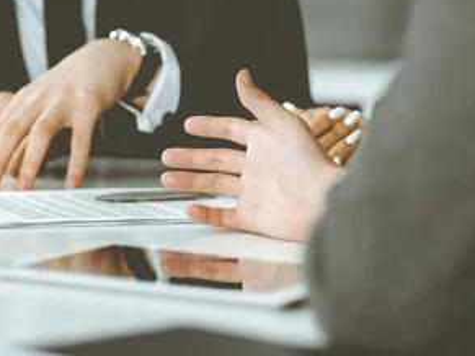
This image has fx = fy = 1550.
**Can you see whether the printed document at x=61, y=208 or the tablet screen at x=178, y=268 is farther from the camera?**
It would be the printed document.

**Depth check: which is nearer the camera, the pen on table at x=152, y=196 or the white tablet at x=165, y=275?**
Looks like the white tablet.

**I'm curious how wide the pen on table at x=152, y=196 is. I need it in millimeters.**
Maybe 9 millimeters.

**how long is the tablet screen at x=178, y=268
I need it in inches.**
7.3 inches end to end.

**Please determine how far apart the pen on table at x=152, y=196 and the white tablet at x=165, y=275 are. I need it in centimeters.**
Straight line: 32.2 centimeters.

